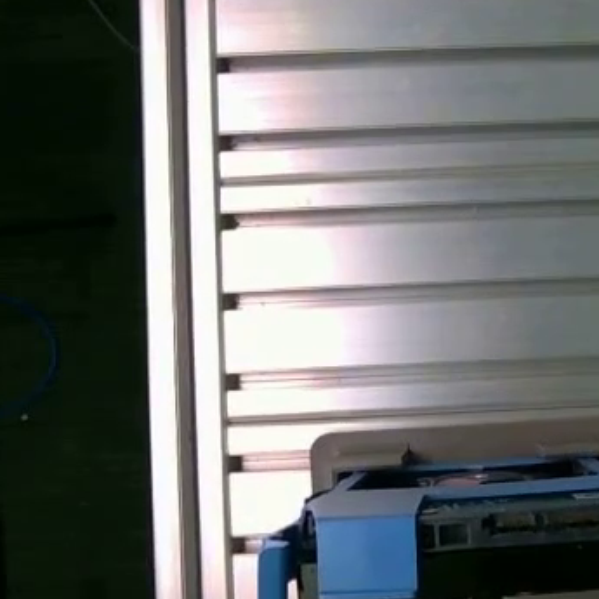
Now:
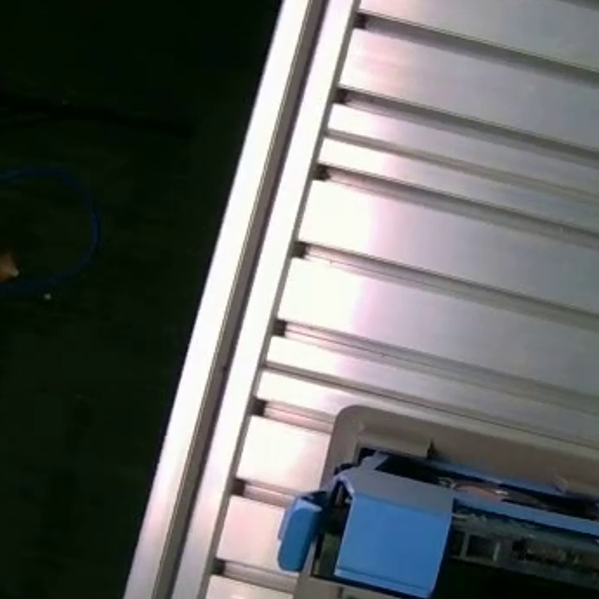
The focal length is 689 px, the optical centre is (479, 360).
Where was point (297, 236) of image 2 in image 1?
[223, 290]
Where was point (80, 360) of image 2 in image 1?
[74, 469]
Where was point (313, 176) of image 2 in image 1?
[221, 227]
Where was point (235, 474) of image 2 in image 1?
[230, 534]
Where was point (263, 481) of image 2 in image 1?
[260, 533]
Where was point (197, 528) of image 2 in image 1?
[209, 597]
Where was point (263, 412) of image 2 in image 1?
[240, 467]
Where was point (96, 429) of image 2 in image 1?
[109, 531]
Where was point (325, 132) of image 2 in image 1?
[220, 182]
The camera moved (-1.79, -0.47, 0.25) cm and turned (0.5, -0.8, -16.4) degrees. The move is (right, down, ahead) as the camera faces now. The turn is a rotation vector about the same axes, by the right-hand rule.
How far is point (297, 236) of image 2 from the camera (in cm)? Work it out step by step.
Match in image 1: (223, 290)
Lens distortion: small
With the camera's turn undone = (223, 290) rotated by (-0.5, 0.8, 16.4) degrees = (263, 229)
Shift in x = 263 - 297 = -34 px
Pixels from centre = 263 - 479 = -216 px
Depth = (focal length * move right - pixels from centre * move ahead) / shift = (689 * (-1.79) - (-216) * 0.25) / (-34) = (-1233.31 - (-54)) / (-34) = -1179.31 / (-34) = 34.7 cm
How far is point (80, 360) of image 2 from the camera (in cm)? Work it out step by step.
Match in image 1: (74, 469)
Lens distortion: small
With the camera's turn undone = (74, 469) rotated by (-0.5, 0.8, 16.4) degrees = (71, 358)
Shift in x = 71 - 80 = -9 px, too small to triangulate
Estimated depth ≈ 115.4 cm
